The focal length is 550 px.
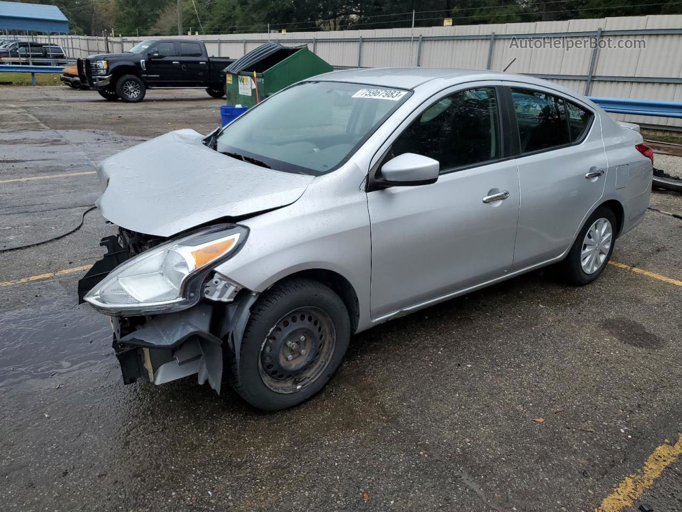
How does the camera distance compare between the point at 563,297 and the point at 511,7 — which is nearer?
the point at 563,297

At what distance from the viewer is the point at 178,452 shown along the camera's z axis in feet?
8.50

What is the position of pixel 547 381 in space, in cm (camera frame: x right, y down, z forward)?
(124, 75, 329)

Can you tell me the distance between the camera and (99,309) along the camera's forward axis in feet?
8.01

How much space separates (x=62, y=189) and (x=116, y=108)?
1039 cm

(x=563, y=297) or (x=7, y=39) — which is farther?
(x=7, y=39)

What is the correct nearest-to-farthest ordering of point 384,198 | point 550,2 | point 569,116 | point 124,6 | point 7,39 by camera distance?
point 384,198, point 569,116, point 550,2, point 7,39, point 124,6

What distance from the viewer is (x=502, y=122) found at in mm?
3680

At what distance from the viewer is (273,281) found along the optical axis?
8.54 feet

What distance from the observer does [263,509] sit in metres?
2.28

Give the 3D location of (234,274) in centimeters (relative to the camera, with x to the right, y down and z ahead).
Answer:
(-48, 8, 248)

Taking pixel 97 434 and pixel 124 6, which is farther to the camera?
pixel 124 6

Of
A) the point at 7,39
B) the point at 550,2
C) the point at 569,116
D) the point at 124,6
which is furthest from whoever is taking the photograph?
the point at 124,6

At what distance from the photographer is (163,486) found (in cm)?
238

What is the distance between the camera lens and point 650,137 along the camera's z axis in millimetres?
12930

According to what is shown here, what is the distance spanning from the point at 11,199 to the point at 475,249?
220 inches

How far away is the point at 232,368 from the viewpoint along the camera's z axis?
2.61 metres

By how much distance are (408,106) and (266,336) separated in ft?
5.15

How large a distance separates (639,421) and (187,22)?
221ft

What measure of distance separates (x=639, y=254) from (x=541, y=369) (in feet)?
9.15

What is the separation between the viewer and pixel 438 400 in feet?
10.0

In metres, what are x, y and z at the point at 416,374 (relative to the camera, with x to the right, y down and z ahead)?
(0.46, 0.71, 3.30)

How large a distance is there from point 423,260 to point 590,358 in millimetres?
1332
